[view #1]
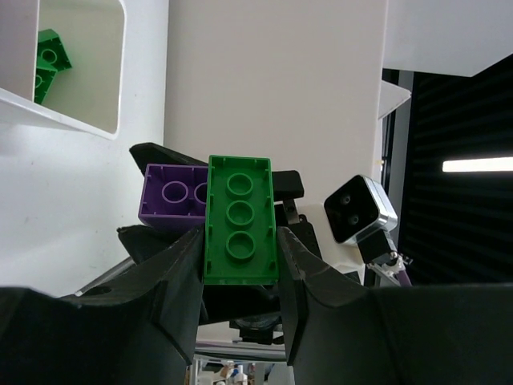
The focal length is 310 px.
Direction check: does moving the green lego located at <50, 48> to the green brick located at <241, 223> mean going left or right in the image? right
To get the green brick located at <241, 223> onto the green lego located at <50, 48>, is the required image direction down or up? up
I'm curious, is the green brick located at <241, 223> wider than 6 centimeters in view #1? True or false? False
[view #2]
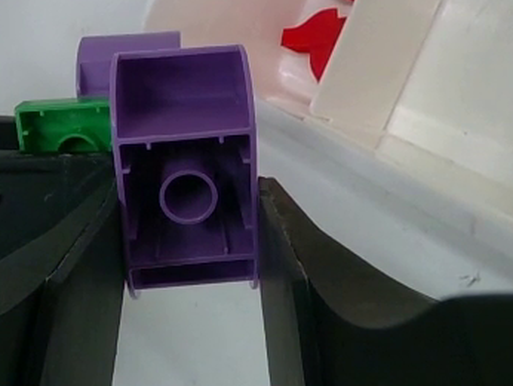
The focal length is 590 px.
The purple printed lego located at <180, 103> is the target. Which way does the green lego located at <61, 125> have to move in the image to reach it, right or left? right
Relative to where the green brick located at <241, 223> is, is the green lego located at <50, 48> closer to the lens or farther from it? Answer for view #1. farther
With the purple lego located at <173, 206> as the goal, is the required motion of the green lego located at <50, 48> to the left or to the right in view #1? right
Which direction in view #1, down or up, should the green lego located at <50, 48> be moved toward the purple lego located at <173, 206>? down
